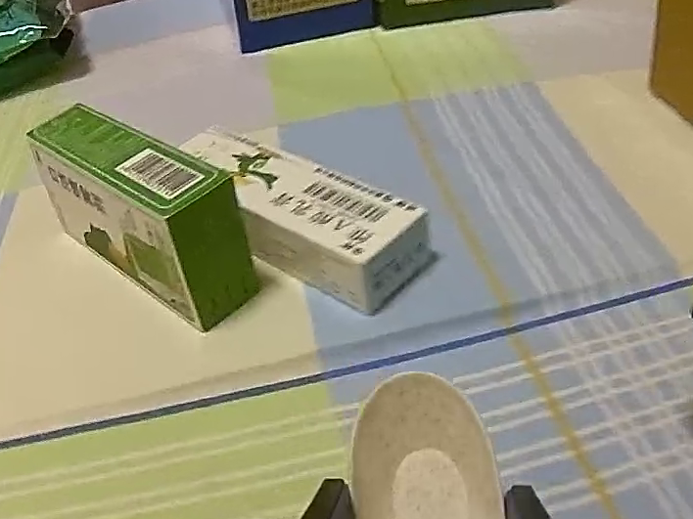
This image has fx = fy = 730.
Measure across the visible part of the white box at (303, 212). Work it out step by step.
Actual size ≈ 4.7 cm
Endpoints: (280, 271), (323, 166)
Size in pixels = √((323 − 280)² + (271 − 166)²) = 113 px
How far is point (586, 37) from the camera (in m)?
0.443
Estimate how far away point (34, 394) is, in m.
0.247
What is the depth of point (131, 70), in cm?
43.6
